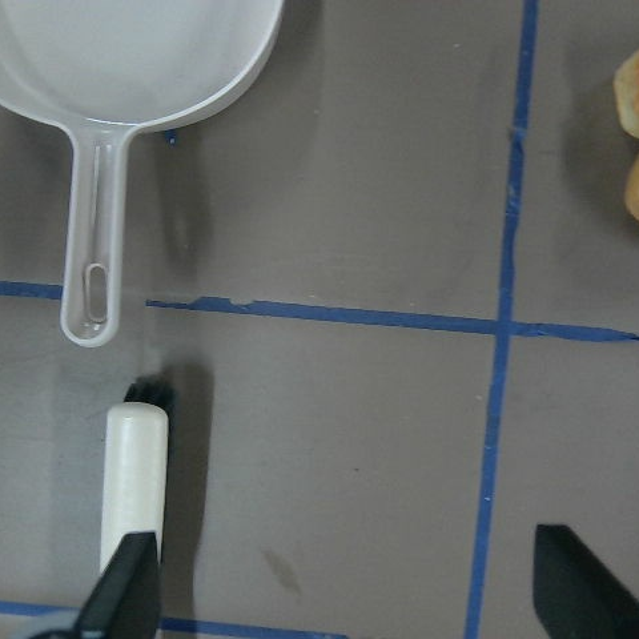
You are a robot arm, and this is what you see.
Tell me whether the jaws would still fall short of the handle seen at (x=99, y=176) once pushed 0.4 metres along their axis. no
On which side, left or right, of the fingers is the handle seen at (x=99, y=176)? left
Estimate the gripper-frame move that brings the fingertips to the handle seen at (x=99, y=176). 0.129 metres to the left; 0.119 metres up; 0.221 metres forward
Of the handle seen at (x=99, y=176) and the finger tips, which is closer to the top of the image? the handle seen at (x=99, y=176)
